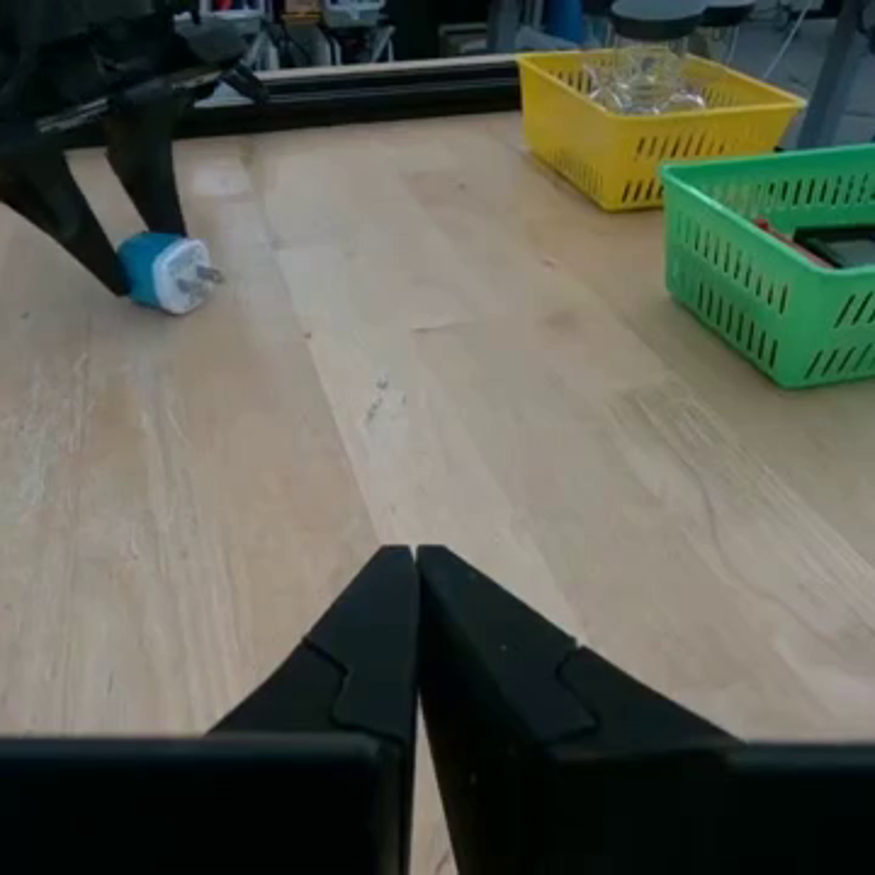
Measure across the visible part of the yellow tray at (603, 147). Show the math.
Physical span ≈ 15.5 cm
Edge pixels: (525, 135), (790, 118)
Apparent span = sqrt((790 - 525)^2 + (135 - 118)^2) = 266 px
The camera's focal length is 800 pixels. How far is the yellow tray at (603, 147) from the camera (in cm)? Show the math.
Distance from the camera = focal length * physical span / apparent span = 800 * 15.5 / 266 = 46.6 cm
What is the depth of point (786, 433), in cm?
28.6
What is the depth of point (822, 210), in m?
0.367
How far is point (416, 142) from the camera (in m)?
0.562
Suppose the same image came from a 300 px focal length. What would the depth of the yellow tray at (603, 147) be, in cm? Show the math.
Distance from the camera = focal length * physical span / apparent span = 300 * 15.5 / 266 = 17.5 cm
